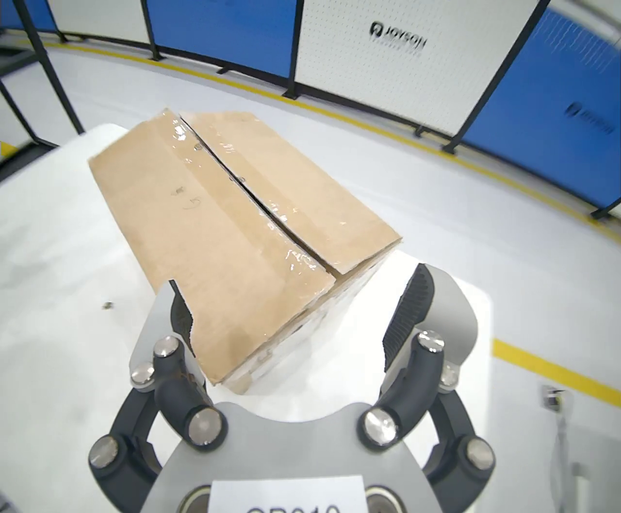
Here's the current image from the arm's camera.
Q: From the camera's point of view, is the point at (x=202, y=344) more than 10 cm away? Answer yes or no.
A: yes
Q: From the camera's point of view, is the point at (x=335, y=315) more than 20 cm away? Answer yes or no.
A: yes
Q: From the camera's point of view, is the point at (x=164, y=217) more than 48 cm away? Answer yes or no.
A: no
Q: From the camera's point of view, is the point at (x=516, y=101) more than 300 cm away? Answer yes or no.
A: no
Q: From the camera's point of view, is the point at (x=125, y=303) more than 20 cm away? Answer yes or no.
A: yes
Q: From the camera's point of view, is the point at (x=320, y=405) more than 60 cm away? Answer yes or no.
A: no
